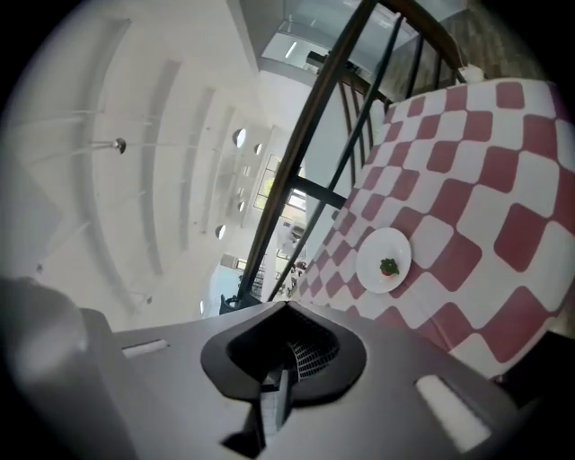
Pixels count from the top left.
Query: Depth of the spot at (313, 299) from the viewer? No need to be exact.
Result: about 51 cm
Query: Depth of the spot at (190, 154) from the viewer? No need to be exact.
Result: about 294 cm
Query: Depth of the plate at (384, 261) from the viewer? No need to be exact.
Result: about 25 cm
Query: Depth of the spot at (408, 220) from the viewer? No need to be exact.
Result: about 24 cm
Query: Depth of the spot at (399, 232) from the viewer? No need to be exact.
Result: about 26 cm
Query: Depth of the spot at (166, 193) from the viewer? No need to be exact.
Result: about 277 cm
